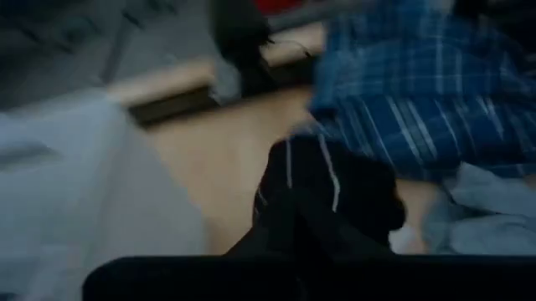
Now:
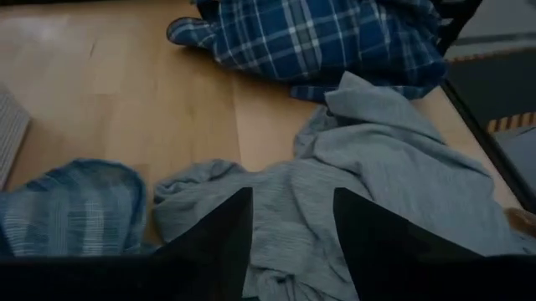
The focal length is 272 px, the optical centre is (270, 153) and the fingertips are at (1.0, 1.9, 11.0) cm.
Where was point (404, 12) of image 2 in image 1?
[514, 97]
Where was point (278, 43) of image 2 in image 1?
[395, 144]
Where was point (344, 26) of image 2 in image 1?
[454, 123]
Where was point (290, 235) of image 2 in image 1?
out of view
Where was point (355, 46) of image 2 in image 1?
[468, 138]
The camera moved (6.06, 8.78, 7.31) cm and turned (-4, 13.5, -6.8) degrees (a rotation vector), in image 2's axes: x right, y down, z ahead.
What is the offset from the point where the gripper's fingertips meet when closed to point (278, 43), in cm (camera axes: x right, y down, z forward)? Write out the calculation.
In image 1: (395, 144)
Lens distortion: small
With the camera's turn undone = (395, 144) rotated by (4, -13.5, 6.8) degrees = (325, 136)
Disparity in y = 136 − 43 = 93 px
Pixels from centre = 136 − 153 = -17 px
Depth = (focal length × move down − pixels from centre × move ahead) / disparity = (272 × 8.78 − (-17) × 7.31) / 93 = (2388.16 − (-124.27)) / 93 = 2512.43 / 93 = 27.0 cm
Right of the camera = (x − centre x) × depth / focal length = (278 − 270) × 27.0 / 272 = 0.8 cm
Down from the camera = (y − centre y) × depth / focal length = (43 − 153) × 27.0 / 272 = -10.9 cm
Offset = (right, down, depth) − fingertips = (0.8, -10.9, 27.0) − (1.0, 1.9, 11.0) = (-0.2, -12.8, 16.0) cm
Is that point where the fingertips would close? no
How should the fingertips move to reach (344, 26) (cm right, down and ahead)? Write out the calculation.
In image 1: (454, 123)
Lens distortion: small
With the camera's turn undone = (454, 123) rotated by (4, -13.5, 6.8) degrees = (376, 124)
Disparity in y = 124 − 26 = 98 px
Pixels from centre = 124 − 153 = -29 px
Depth = (focal length × move down − pixels from centre × move ahead) / disparity = (272 × 8.78 − (-29) × 7.31) / 98 = (2388.16 − (-211.99)) / 98 = 2600.15 / 98 = 26.5 cm
Right of the camera ≈ 7.3 cm
Down from the camera ≈ -12.5 cm
Offset = (right, down, depth) − fingertips = (7.3, -12.5, 26.5) − (1.0, 1.9, 11.0) = (6.3, -14.4, 15.5) cm
Is that point where the fingertips would close? no
